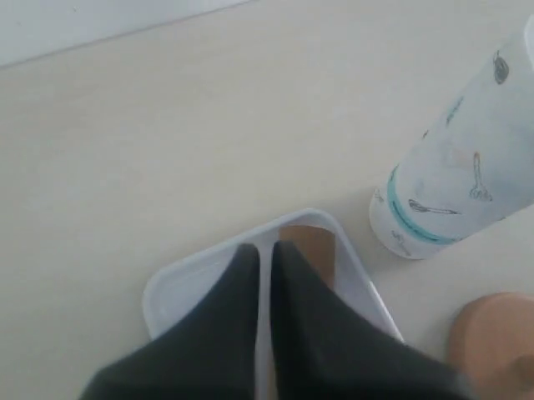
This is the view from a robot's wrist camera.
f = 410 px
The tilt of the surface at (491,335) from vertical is 87 degrees.
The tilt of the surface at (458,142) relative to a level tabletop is 88 degrees.
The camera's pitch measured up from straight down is 20 degrees.
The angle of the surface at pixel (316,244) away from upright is 85 degrees.
